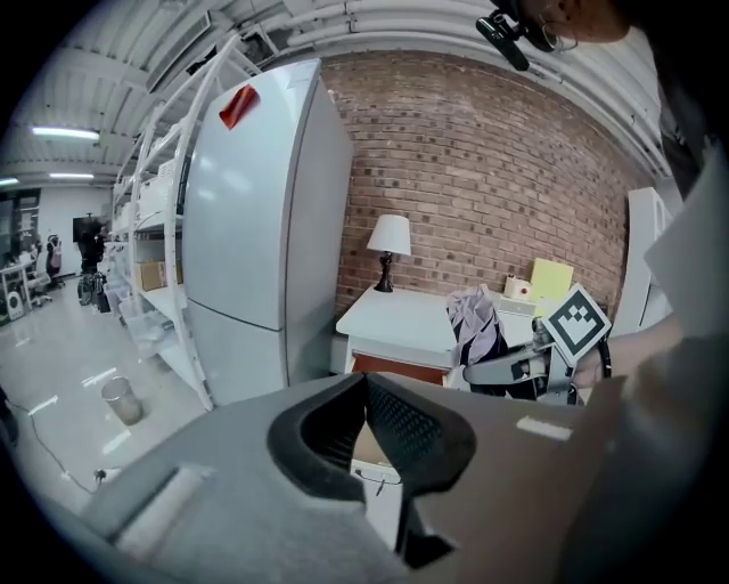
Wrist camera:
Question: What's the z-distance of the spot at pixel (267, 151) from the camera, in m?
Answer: The depth is 0.346 m.

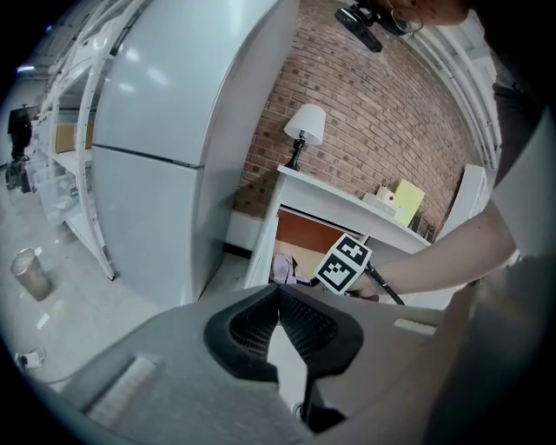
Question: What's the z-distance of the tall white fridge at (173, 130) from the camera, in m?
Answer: The depth is 0.204 m.

